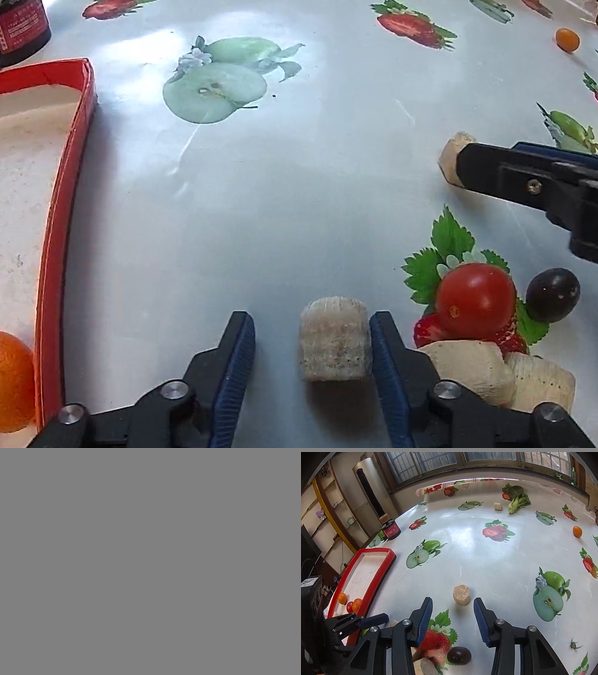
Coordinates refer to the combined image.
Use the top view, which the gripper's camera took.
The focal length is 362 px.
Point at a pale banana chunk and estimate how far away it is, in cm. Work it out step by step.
Location: (333, 340)
Opposite edges: (333, 295), (335, 381)
Size in the image = sqrt((335 - 333)**2 + (381 - 295)**2) = 86 px
Physical size ~ 2.9 cm
Distance = focal length * physical size / size in the image = 362 * 2.9 / 86 = 12.2 cm
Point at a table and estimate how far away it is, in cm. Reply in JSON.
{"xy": [304, 172], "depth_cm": 17.0}
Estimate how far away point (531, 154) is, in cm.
10.7
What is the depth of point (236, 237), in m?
0.147
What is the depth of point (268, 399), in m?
0.117
